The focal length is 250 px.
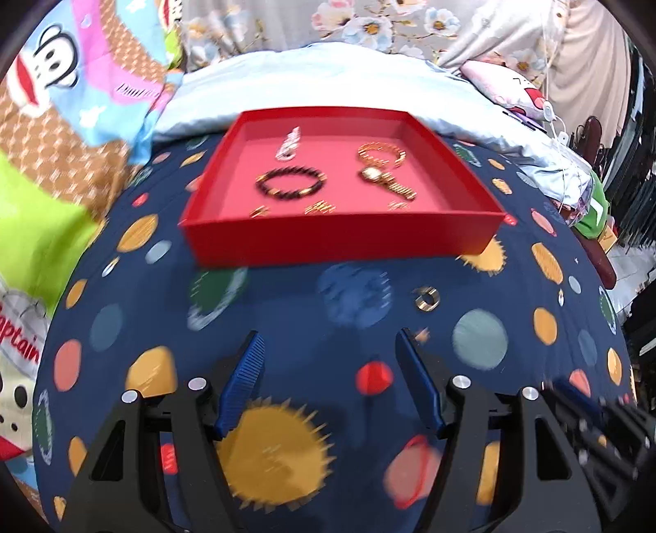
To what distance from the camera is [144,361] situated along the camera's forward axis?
0.428 ft

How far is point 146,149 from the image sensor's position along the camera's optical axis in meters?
0.301

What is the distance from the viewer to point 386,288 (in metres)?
0.175

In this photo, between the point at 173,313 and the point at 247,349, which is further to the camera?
the point at 173,313

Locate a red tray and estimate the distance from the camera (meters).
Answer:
(340, 242), 0.169 meters

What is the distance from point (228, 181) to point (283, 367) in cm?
19.7

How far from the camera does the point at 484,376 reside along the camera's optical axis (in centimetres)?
13.7

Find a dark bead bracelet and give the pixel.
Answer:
[290, 183]

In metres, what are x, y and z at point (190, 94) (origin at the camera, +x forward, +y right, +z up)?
(0.402, -0.307, 0.383)

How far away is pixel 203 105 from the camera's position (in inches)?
13.39

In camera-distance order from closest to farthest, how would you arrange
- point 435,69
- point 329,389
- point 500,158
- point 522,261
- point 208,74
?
point 329,389 < point 522,261 < point 500,158 < point 208,74 < point 435,69

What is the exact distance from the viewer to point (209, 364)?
0.448 ft

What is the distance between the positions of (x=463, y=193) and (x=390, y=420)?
20.9 centimetres

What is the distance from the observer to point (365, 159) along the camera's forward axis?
28.4 centimetres

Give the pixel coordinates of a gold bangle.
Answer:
[379,154]

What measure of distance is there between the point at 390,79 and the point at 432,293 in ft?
2.253

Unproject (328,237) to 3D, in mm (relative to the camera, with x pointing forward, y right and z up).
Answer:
(164, 0, 19)

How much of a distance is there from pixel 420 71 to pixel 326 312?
1072mm

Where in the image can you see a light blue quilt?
(328,82)

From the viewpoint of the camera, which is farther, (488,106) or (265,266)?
(488,106)

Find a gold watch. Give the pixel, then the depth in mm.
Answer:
[386, 181], 249 mm

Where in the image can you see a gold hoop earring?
(427,298)

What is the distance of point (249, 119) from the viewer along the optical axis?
0.962 feet
